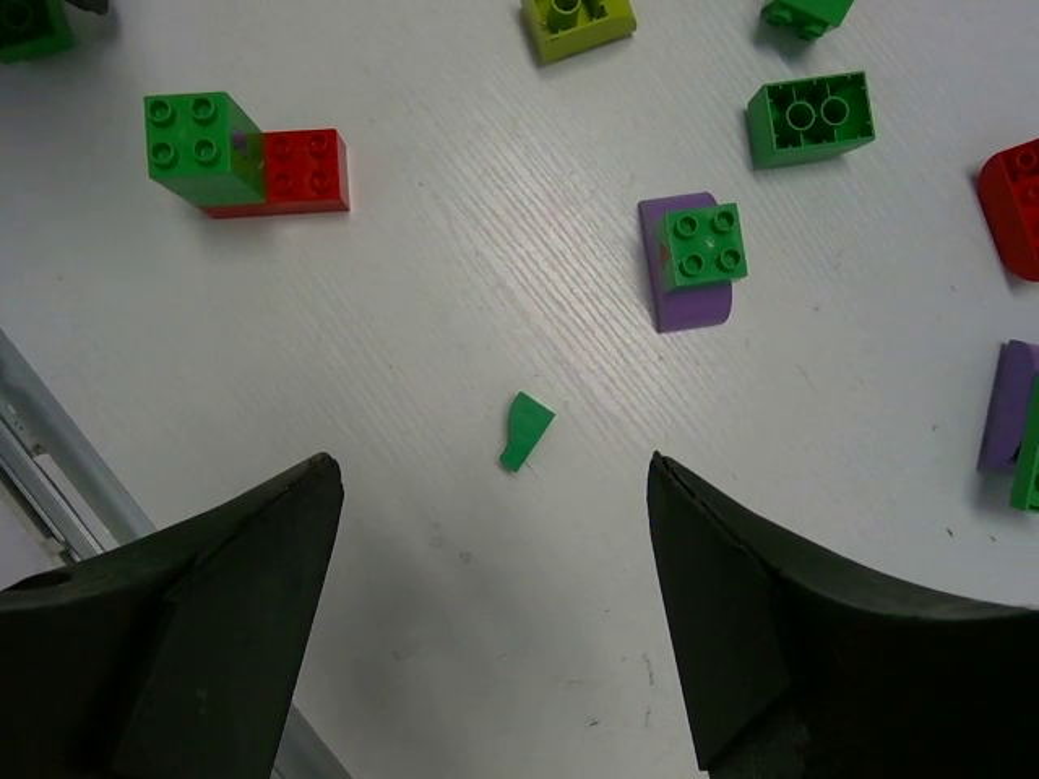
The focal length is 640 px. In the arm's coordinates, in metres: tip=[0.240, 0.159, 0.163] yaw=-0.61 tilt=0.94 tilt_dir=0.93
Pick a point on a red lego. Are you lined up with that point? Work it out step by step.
Red lego: at (1008, 182)
Going straight down, the gripper lands at: (492, 449)
Error right in the image ≈ 0.237 m
Error up in the image ≈ 0.125 m
Image right, in the arm's axes = (cos(yaw), sin(yaw)) = (cos(-0.61), sin(-0.61)) = (0.820, -0.573)
Image up, in the arm's axes = (-sin(yaw), cos(yaw)) = (0.573, 0.820)
Move = error right * image right + error up * image up = 0.237 * (0.820, -0.573) + 0.125 * (0.573, 0.820) = (0.266, -0.033) m
New position = tip + move = (0.240, 0.159) + (0.266, -0.033) = (0.506, 0.126) m
Length of the move = sqrt(0.266^2 + (-0.033)^2) = 0.268 m
Lined up (within 0.02 m)? 0.268 >= 0.02, so no
